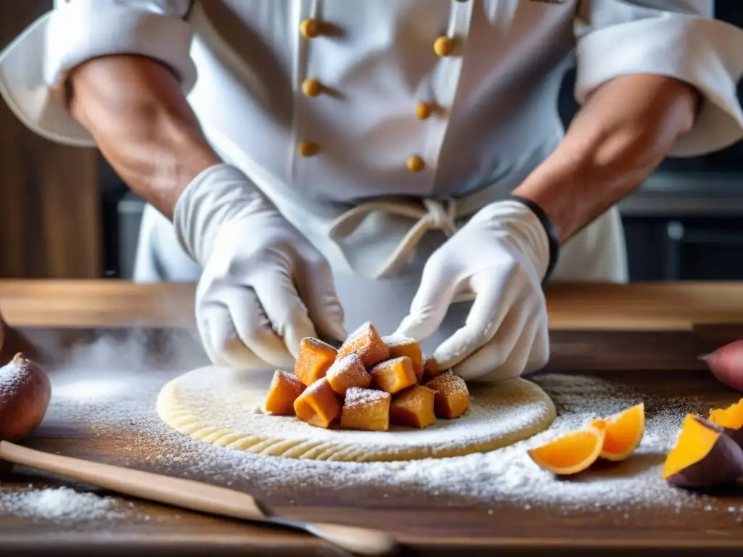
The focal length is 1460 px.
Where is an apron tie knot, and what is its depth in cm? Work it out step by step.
Location: (402, 209)
Opposite edges: (328, 233), (456, 219)
Apparent size = √((456 - 328)² + (233 - 219)²) = 129 px
Real size ≈ 12.1 cm
Depth = focal length × real size / apparent size = 1460 × 12.1 / 129 = 136.9 cm
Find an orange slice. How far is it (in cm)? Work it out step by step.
Location: (569, 451)
Opposite edges: (536, 464), (604, 438)
Apparent size = √((604 - 536)² + (464 - 438)²) = 73 px
Real size ≈ 4.9 cm
Depth = focal length × real size / apparent size = 1460 × 4.9 / 73 = 98.0 cm
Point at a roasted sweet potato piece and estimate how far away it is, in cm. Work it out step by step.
Location: (313, 360)
Opposite edges: (302, 381), (323, 342)
Apparent size = √((323 - 302)² + (381 - 342)²) = 44 px
Real size ≈ 3.4 cm
Depth = focal length × real size / apparent size = 1460 × 3.4 / 44 = 112.8 cm
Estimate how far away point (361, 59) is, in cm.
131.7
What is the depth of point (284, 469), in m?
1.006
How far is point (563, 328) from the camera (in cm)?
137.8
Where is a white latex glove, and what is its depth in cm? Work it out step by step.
Location: (252, 274)
Opposite edges: (203, 172), (293, 363)
Apparent size = √((293 - 203)² + (363 - 172)²) = 211 px
Real size ≈ 17.3 cm
Depth = focal length × real size / apparent size = 1460 × 17.3 / 211 = 119.7 cm
